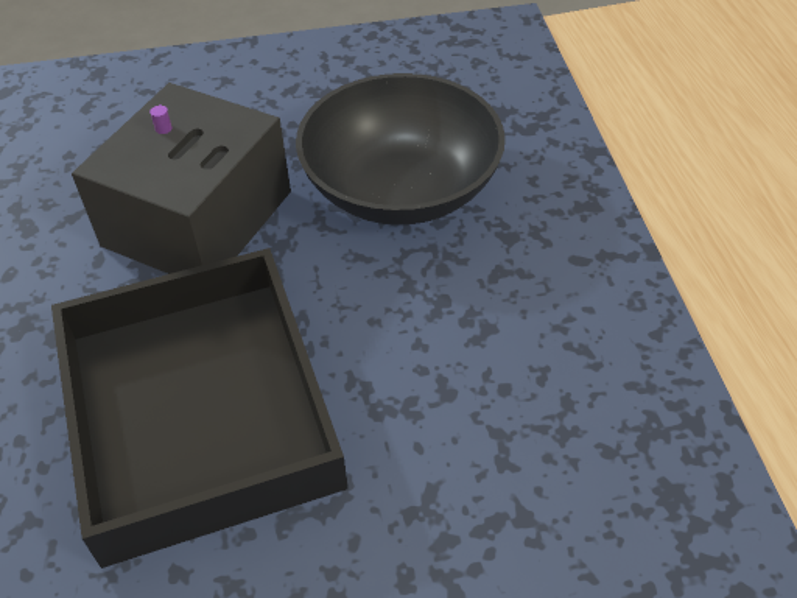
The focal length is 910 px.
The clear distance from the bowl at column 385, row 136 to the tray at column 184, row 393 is 3.8 centimetres.
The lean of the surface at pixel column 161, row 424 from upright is 90°.
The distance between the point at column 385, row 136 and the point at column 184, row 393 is 17.9 centimetres.
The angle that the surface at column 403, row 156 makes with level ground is 0°.
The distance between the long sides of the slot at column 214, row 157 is 0.7 centimetres.
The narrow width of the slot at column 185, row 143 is 0.7 centimetres.
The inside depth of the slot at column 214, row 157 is 0.3 centimetres.
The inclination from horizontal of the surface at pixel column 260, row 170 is 90°.
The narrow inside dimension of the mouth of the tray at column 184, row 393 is 8.8 centimetres.
